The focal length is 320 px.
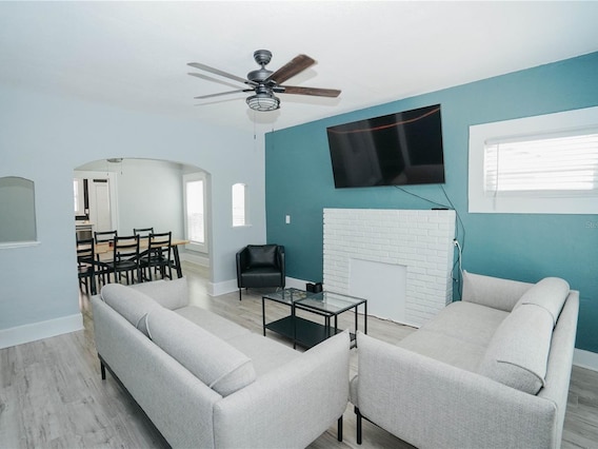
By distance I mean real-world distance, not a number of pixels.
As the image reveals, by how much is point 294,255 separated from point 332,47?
3.39 m

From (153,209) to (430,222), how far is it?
6.42 m

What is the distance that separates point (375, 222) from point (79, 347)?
142 inches

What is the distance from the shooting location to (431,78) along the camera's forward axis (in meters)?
3.24

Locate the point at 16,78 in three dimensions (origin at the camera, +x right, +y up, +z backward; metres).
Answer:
(-2.69, 1.38, -2.94)

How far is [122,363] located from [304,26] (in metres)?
2.56

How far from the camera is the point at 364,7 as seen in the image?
1982 millimetres

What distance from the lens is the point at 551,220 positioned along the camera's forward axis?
120 inches

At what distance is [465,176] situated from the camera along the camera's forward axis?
11.5 feet

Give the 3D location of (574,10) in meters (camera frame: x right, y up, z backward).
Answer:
(1.74, 1.36, -2.10)

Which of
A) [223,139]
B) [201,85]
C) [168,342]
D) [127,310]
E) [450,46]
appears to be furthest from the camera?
[223,139]

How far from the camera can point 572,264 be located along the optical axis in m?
2.96

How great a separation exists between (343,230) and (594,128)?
263 cm

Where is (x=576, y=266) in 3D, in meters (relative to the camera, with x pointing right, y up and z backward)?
(2.46, -0.37, -2.95)

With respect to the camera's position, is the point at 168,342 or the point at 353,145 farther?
the point at 353,145

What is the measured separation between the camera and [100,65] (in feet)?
8.88

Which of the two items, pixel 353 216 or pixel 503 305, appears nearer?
pixel 503 305

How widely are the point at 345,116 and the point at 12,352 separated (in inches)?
184

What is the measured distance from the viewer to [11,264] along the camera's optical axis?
3.25 metres

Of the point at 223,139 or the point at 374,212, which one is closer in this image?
the point at 374,212

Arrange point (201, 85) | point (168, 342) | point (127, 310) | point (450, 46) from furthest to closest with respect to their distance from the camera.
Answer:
point (201, 85), point (450, 46), point (127, 310), point (168, 342)

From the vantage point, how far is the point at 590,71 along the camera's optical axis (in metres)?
2.78

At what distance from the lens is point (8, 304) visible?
3242 mm
